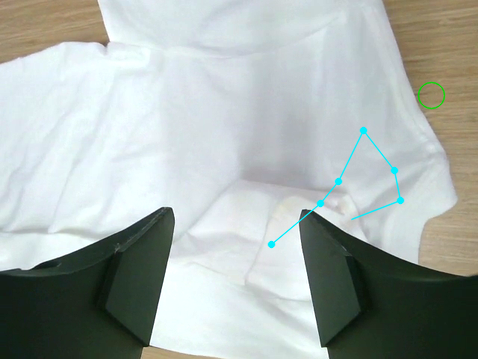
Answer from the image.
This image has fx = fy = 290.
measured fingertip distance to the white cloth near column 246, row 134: 5 in
